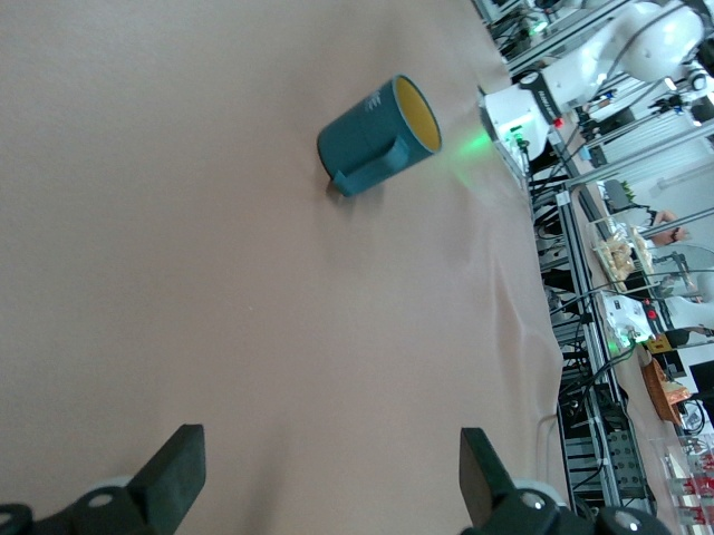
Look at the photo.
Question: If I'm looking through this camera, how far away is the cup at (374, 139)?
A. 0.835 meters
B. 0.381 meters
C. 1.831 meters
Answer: B.

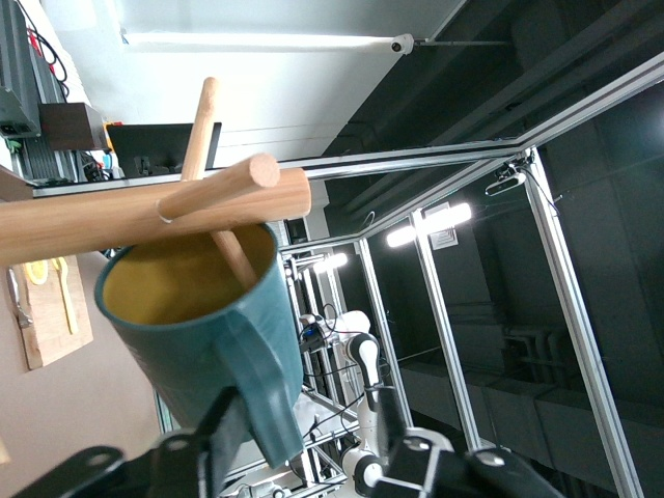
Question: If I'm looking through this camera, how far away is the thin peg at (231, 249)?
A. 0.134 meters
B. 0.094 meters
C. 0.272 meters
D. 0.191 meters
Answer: D.

